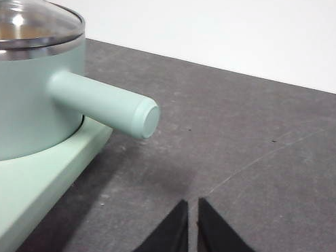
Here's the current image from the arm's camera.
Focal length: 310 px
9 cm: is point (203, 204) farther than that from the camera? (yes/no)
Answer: yes
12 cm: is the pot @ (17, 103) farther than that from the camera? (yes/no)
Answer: yes
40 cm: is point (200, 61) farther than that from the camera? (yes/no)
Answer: yes
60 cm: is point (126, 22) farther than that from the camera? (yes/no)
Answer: yes
